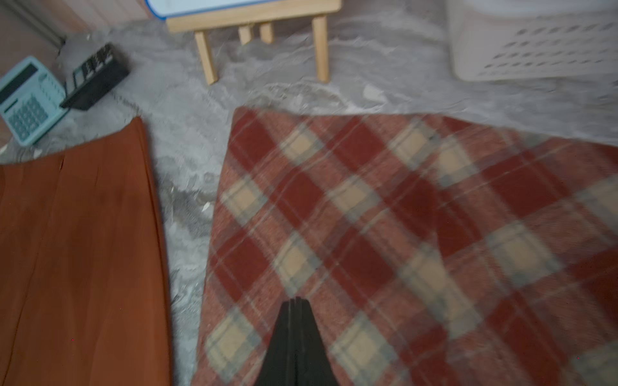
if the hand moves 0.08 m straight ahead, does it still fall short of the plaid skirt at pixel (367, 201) yes
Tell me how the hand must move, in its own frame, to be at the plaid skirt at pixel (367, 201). right by 7.4 cm; down by 2.9 cm; forward by 14.7 cm
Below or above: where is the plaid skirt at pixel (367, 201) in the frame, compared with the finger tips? above
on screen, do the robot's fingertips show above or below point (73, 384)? above
